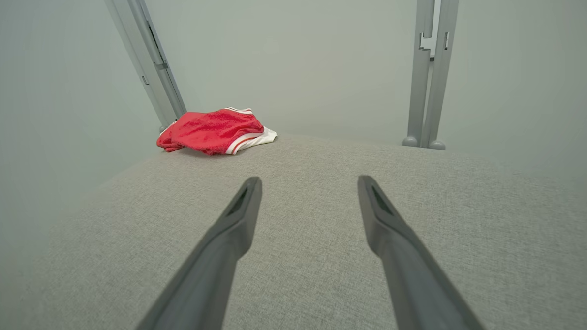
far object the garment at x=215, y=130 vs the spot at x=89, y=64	the spot at x=89, y=64
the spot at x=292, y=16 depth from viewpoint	676mm
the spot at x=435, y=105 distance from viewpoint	599mm
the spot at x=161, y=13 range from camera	921mm
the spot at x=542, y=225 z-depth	219mm
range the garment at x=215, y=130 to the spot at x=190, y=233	257mm
